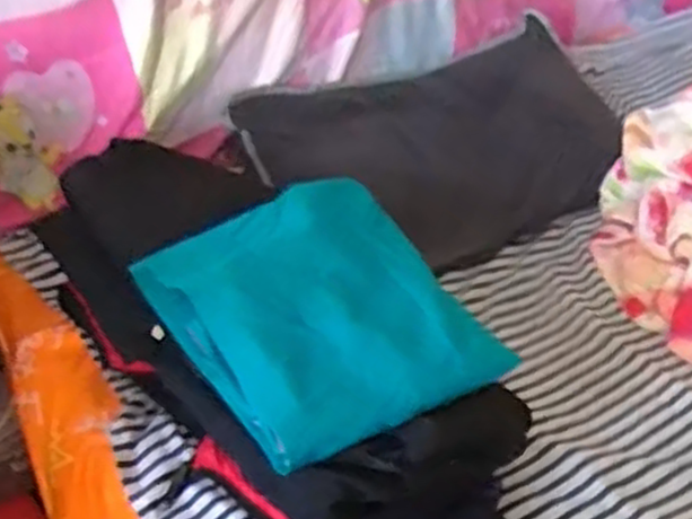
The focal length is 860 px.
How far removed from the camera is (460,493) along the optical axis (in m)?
0.75

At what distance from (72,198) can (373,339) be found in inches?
19.12

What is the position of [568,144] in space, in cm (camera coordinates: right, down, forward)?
(32.4, -16.0, 128.0)

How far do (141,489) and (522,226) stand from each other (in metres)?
0.68

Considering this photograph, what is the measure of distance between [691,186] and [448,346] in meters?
0.51

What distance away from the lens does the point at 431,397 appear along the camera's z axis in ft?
2.42

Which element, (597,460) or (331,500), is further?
(597,460)

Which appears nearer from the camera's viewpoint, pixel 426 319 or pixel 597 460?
pixel 426 319

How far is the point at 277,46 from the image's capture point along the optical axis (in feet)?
4.31

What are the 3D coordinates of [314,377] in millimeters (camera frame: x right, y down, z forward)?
(-25, 98, 696)

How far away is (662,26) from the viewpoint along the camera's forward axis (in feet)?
5.74

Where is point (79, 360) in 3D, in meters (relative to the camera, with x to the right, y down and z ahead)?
(-0.285, 0.112, 0.932)

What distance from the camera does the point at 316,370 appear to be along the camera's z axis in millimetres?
697

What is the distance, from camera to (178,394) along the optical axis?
890 mm

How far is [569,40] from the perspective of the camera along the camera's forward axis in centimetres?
165.2

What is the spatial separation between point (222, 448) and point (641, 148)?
27.84 inches

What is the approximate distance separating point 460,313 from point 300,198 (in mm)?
198

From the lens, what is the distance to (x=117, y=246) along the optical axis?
1.10 m

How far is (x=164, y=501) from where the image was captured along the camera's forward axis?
806 mm

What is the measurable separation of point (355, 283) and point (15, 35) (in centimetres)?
56.2
